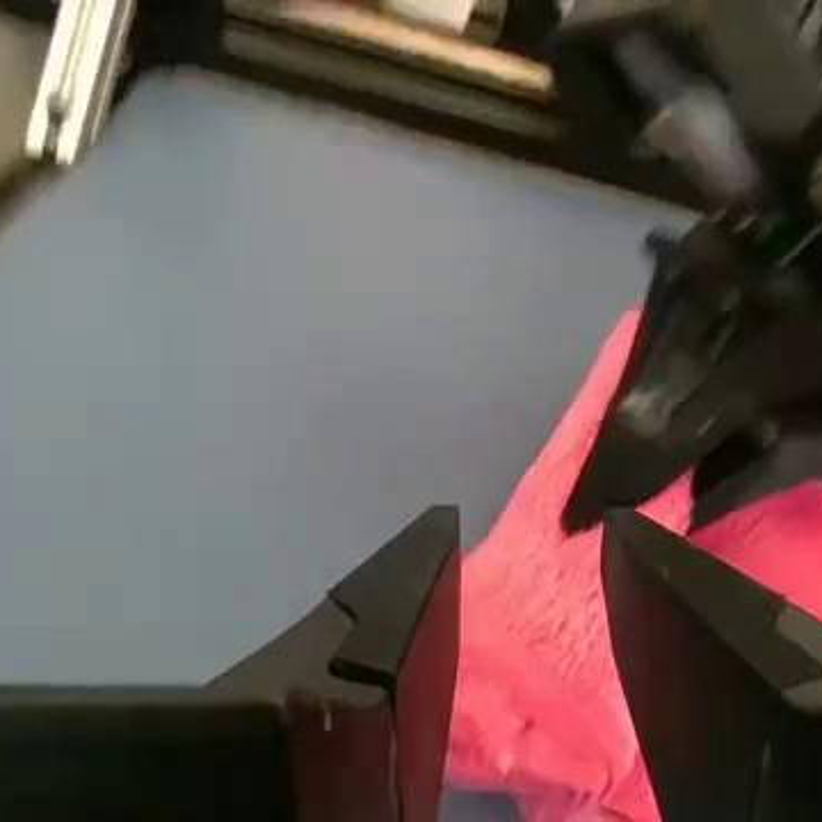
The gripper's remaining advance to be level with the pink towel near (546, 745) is 1.0 inches.
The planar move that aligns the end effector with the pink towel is 0.3 inches right and 2.6 inches down.
